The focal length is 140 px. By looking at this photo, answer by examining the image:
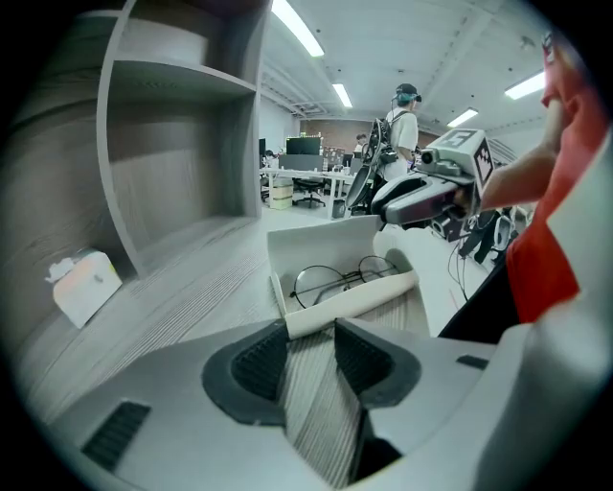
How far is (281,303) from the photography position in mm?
134

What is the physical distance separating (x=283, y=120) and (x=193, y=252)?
5050mm

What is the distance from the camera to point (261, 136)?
10.115 feet

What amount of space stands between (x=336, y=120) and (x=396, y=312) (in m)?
5.293

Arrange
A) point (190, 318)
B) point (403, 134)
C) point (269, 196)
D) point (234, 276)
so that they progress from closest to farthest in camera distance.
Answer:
point (190, 318), point (234, 276), point (403, 134), point (269, 196)

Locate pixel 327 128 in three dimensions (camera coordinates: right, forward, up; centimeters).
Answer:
(60.8, 374.4, 370.9)

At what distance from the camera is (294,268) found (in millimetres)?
154

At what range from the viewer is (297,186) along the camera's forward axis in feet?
10.664

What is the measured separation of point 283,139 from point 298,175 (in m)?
2.531

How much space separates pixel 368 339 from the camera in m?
0.070

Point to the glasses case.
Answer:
[354, 303]

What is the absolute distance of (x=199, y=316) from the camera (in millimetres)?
108

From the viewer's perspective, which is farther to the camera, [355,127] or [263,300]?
[355,127]

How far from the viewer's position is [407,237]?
0.274 m

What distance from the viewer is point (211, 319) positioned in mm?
109

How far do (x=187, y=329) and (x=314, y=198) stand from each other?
11.018ft

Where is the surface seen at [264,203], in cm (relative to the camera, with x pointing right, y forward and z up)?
(-97.3, 310.5, 97.8)
